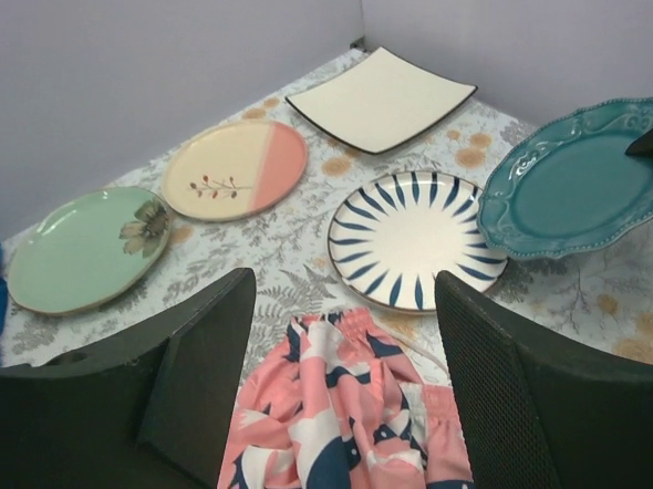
During a right-to-left gripper sweep in the camera's view, is the yellow flower at (x=635, y=350) reached after or before the gripper's present spot?
before

If the robot turns its camera a little to the left, does the yellow flower at (x=635, y=350) move toward the middle of the view?
no

